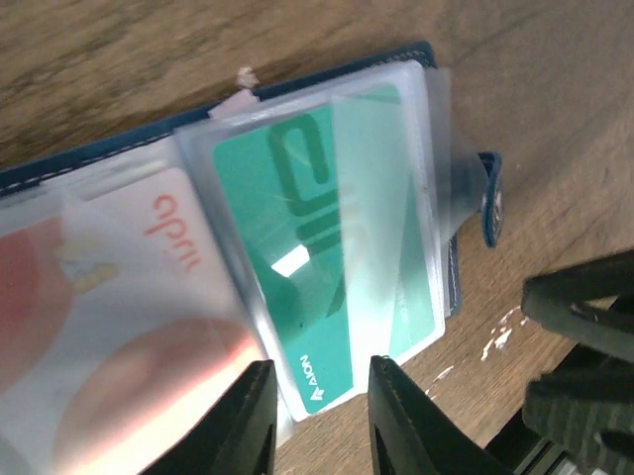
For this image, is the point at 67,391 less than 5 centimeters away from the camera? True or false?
false

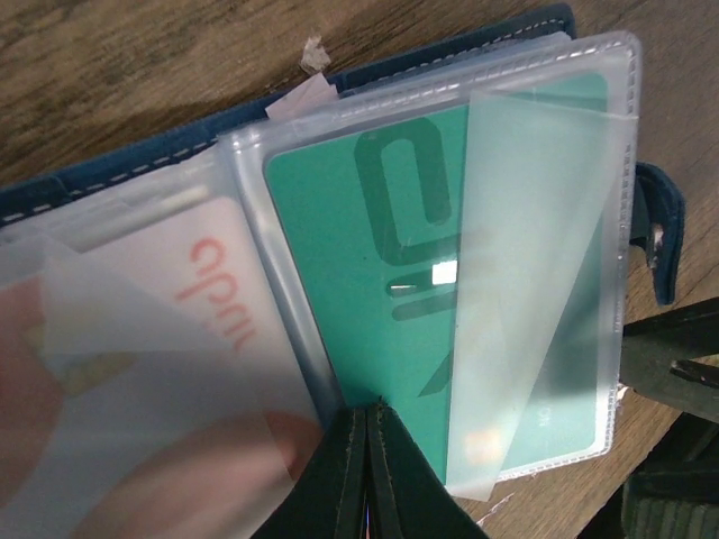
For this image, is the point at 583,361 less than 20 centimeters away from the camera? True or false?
true

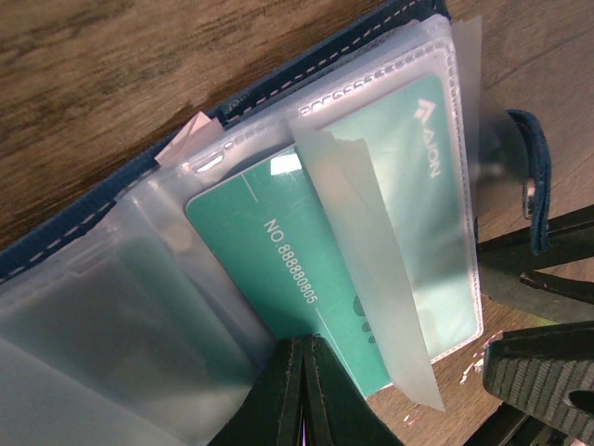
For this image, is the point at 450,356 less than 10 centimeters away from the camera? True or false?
false

